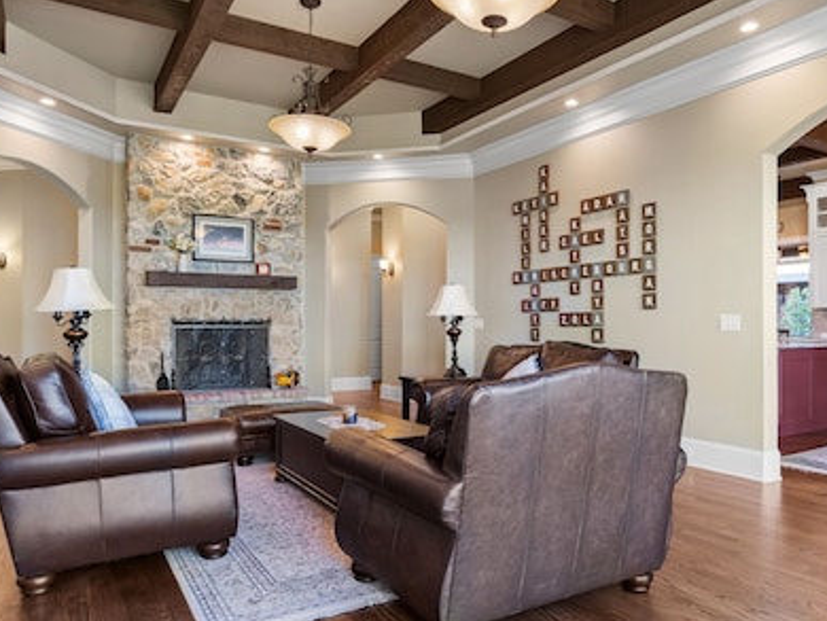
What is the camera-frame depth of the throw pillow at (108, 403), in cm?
298.0
